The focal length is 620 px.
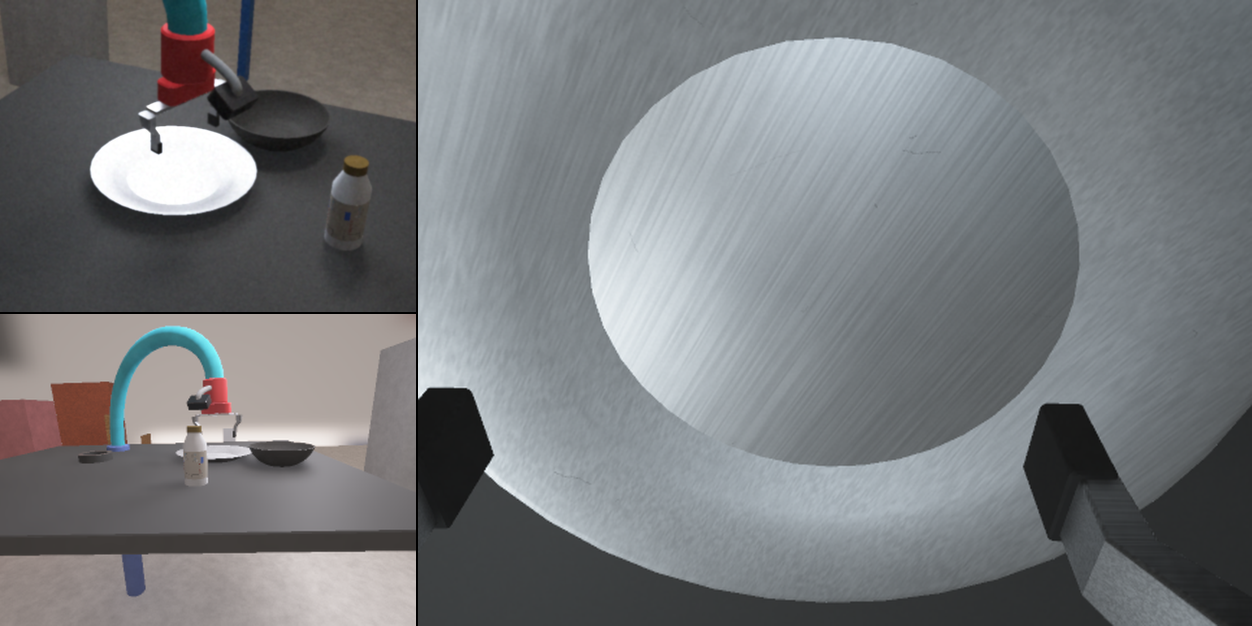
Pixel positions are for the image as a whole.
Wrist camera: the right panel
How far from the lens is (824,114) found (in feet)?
0.505

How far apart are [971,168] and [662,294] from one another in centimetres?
9.4

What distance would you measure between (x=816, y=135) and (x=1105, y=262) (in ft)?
0.286

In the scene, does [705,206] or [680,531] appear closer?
[705,206]

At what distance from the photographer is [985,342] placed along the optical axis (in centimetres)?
19.1

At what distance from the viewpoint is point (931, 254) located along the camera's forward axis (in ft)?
0.573

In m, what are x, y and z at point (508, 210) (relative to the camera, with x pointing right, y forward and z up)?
(-0.084, 0.161, 0.027)

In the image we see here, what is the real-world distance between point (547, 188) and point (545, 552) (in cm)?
16.7

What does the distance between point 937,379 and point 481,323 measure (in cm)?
13.5

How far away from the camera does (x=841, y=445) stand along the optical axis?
0.216 m

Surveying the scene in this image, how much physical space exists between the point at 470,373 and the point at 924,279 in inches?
5.29

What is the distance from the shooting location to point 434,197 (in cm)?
15.3

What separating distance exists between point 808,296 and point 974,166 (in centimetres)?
5.9

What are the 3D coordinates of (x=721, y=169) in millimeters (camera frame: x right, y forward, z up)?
(-29, 162, 37)

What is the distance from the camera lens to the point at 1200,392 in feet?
0.597

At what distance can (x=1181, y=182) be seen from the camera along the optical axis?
0.154m

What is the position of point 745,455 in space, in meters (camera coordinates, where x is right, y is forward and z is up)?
(-0.031, 0.218, -0.049)

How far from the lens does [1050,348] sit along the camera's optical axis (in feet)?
0.630

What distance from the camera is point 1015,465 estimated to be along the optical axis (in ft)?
0.694
